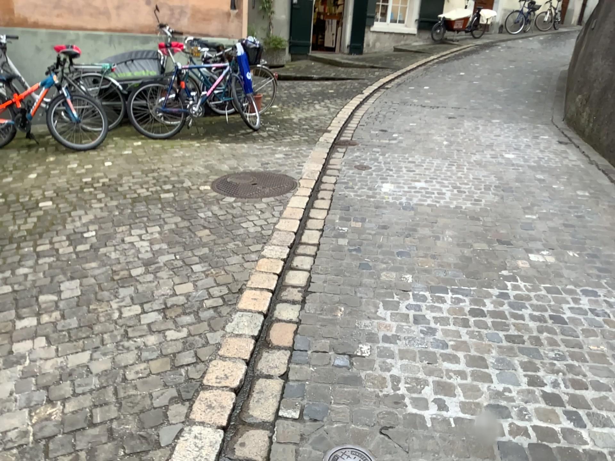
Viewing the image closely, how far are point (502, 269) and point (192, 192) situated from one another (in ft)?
8.24

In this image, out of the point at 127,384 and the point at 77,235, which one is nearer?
the point at 127,384

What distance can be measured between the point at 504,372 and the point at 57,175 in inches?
172

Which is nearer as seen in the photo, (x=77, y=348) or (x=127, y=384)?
(x=127, y=384)

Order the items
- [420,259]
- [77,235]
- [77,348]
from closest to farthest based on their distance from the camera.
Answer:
1. [77,348]
2. [420,259]
3. [77,235]

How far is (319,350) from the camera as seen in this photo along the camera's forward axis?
93.0 inches

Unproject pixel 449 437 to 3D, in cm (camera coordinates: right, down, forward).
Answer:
(55, 77, 190)

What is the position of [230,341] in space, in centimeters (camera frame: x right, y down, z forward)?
(-33, 51, 234)

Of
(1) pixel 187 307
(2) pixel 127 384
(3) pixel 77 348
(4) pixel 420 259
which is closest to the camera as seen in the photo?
(2) pixel 127 384

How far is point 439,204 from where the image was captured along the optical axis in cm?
421

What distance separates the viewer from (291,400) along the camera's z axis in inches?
80.6

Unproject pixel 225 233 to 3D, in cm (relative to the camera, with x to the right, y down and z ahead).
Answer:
(-52, 1, 348)

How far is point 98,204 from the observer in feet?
13.4

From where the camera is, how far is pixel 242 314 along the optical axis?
100 inches

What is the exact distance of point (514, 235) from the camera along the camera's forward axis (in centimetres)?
366

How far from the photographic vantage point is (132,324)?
247 centimetres

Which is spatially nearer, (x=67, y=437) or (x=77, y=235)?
(x=67, y=437)

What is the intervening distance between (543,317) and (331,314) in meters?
1.12

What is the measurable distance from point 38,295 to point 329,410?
1.74 m

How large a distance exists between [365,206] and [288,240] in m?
0.95

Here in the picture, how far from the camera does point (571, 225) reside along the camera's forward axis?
3836mm

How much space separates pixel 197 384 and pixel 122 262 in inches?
51.4

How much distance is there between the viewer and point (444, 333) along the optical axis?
8.25 feet
